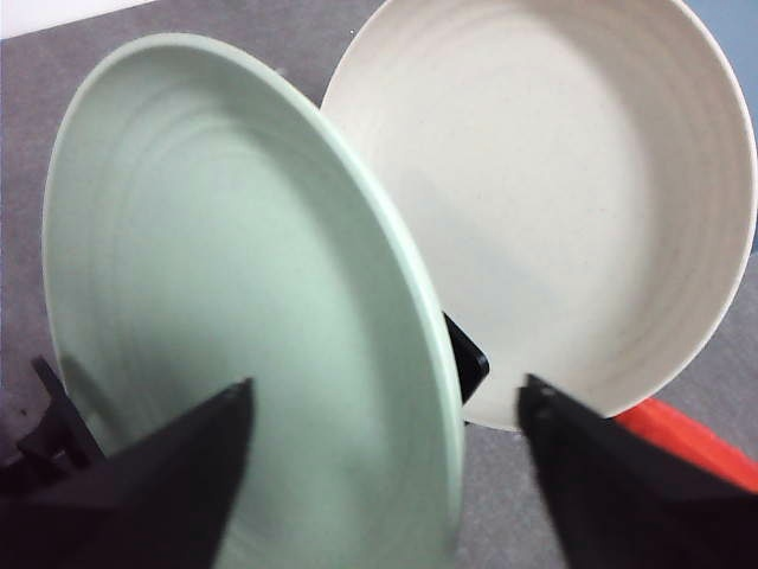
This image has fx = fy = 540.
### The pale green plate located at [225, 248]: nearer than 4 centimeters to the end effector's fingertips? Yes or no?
No

